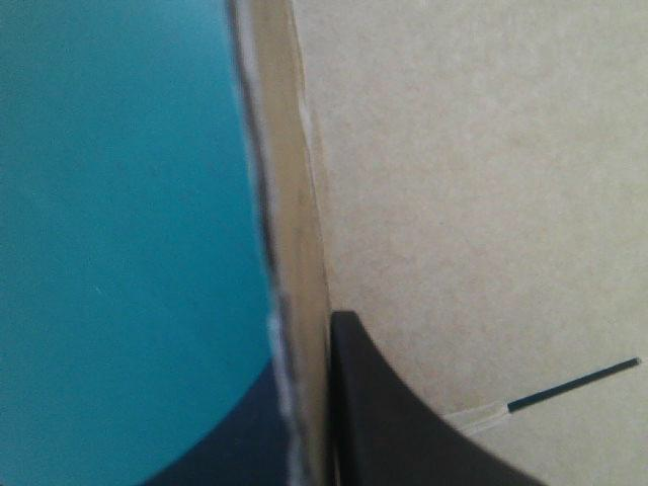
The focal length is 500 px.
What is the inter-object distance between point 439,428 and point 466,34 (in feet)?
0.656

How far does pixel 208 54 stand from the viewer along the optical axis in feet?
0.868

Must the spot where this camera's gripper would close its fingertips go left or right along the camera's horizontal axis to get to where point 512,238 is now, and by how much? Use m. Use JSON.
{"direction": "right", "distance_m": 0.087}

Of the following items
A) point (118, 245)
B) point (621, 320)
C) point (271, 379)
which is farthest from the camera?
point (118, 245)

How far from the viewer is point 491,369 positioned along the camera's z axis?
0.243 meters

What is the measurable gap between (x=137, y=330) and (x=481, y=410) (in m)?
0.198

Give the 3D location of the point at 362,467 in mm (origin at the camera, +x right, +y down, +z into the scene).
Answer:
(5, 30, 61)

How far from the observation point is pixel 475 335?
0.243 meters

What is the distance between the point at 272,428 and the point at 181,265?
0.227m

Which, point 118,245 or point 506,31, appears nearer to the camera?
point 506,31

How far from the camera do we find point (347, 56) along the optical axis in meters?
0.246

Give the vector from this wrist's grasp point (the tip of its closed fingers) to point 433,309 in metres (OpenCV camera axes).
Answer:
(0.055, 0.014, 0.128)

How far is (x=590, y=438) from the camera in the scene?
0.232 m

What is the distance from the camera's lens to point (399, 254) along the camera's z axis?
25.0cm

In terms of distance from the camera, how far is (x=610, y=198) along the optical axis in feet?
0.717

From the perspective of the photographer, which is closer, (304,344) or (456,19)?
(304,344)

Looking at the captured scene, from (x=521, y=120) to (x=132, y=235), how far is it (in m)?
0.218

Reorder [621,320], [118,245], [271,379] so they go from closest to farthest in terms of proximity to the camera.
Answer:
1. [271,379]
2. [621,320]
3. [118,245]

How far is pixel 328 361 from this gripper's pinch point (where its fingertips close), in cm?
1.1

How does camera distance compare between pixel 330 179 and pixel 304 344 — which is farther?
pixel 330 179

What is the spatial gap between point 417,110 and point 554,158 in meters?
0.064

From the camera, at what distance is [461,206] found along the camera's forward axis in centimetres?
23.8

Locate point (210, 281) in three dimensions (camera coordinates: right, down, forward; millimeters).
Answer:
(-62, 36, 282)

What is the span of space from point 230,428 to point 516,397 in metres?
0.207

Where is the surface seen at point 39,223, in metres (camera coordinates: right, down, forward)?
(-0.173, 0.003, 0.313)

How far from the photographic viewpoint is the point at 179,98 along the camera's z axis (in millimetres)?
273

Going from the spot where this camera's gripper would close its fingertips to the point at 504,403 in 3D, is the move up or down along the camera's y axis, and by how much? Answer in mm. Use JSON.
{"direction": "down", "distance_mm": 58}
